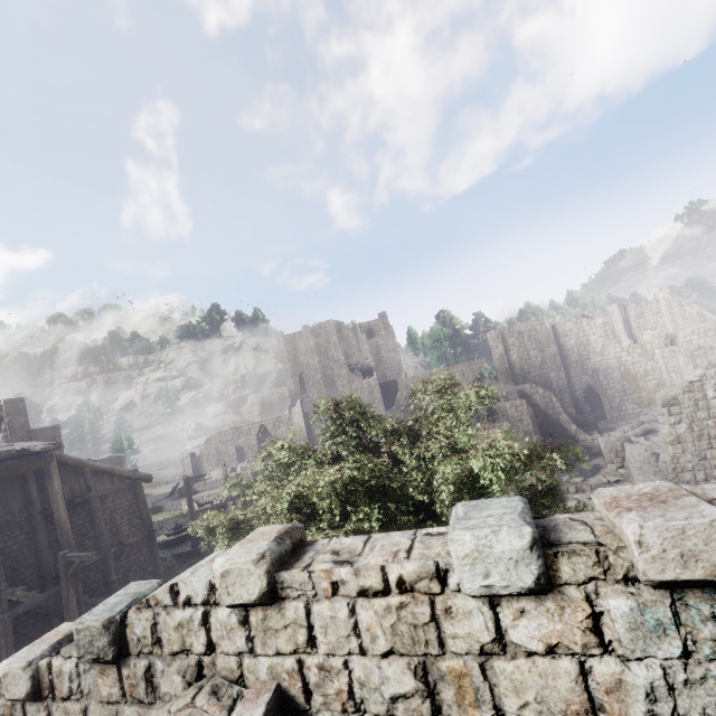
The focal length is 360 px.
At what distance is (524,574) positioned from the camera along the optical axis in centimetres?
255

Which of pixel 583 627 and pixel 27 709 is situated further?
pixel 27 709

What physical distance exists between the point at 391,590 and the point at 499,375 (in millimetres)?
39752

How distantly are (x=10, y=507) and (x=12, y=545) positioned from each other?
151 cm

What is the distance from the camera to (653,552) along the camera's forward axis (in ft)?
7.50

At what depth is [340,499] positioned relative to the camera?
7.55 metres

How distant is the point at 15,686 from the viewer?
4.31 metres

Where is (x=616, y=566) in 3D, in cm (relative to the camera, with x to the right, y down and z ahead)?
(176, 142, 243)

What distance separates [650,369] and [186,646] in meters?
43.5

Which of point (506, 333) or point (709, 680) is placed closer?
point (709, 680)

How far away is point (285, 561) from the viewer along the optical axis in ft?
11.5

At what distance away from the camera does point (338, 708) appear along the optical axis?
10.0ft

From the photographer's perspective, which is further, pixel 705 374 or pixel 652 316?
pixel 652 316

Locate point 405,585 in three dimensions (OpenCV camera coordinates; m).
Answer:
(0.39, 1.84, 2.90)

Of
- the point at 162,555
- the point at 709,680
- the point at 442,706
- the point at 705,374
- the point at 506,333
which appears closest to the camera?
the point at 709,680

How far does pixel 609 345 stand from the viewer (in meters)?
36.2

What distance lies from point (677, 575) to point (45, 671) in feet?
21.4

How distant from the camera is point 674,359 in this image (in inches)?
1262

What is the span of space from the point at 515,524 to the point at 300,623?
6.90 feet

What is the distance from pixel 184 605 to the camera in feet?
11.9

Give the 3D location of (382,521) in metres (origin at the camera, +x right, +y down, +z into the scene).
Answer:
(0.48, 3.29, 7.19)

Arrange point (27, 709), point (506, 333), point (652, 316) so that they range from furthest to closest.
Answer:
point (652, 316)
point (506, 333)
point (27, 709)

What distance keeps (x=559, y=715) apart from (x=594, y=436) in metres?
30.9
